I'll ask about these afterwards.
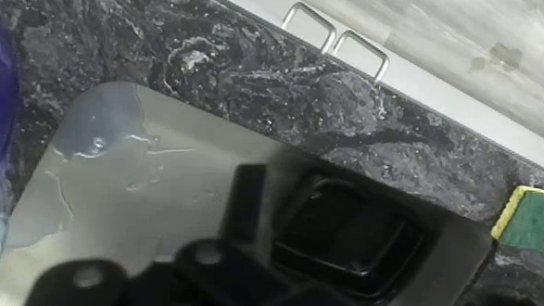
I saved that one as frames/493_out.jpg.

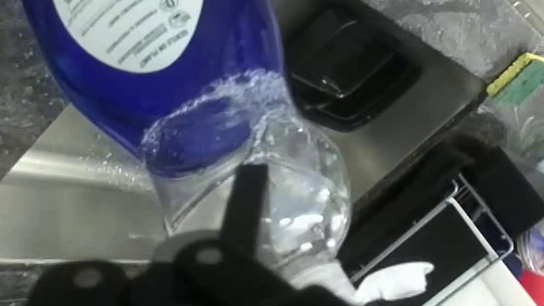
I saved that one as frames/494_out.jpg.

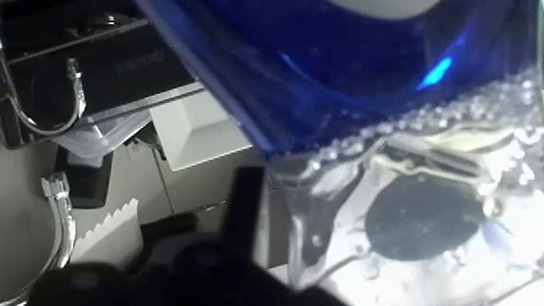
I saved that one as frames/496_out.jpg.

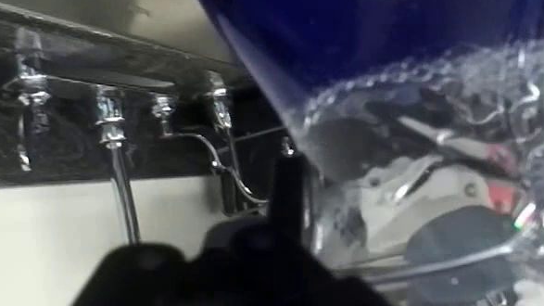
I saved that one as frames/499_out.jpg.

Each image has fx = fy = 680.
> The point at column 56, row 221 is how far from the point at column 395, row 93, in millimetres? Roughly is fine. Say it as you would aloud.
six hundred twenty-eight millimetres
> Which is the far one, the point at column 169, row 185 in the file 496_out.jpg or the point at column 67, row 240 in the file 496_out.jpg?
the point at column 169, row 185 in the file 496_out.jpg
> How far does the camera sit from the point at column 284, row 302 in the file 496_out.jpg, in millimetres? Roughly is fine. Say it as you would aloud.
ninety-eight millimetres
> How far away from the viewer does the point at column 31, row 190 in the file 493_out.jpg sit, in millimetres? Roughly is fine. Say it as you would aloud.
five hundred sixty-nine millimetres
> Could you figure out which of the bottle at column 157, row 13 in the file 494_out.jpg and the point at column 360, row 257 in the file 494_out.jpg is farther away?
the point at column 360, row 257 in the file 494_out.jpg
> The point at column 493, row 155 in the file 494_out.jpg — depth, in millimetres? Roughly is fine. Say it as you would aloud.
eight hundred eighty-four millimetres
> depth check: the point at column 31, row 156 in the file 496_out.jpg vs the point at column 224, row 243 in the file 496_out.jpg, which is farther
the point at column 31, row 156 in the file 496_out.jpg
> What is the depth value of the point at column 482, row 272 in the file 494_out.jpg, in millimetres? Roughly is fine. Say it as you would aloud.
eight hundred fifty-five millimetres
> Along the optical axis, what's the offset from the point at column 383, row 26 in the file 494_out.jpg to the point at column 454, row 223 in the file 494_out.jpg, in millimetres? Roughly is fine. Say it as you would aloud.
two hundred seventy millimetres
